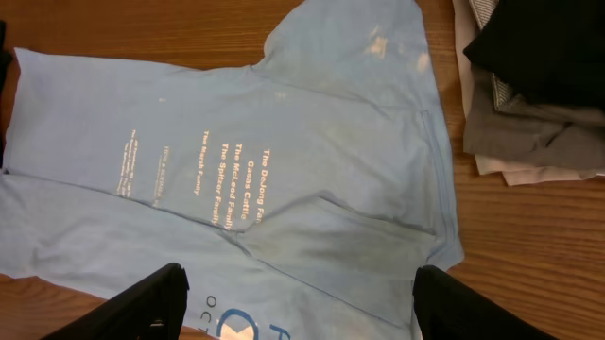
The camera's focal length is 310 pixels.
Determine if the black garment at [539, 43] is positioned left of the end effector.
No
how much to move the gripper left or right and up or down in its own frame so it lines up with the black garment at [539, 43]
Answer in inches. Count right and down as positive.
6.2, -2.5
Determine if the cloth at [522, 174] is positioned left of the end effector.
No
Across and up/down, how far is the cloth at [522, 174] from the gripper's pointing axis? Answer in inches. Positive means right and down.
8.5, 2.2
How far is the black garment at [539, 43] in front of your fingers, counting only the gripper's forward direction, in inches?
5.8
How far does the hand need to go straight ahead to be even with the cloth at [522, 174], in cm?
19.8
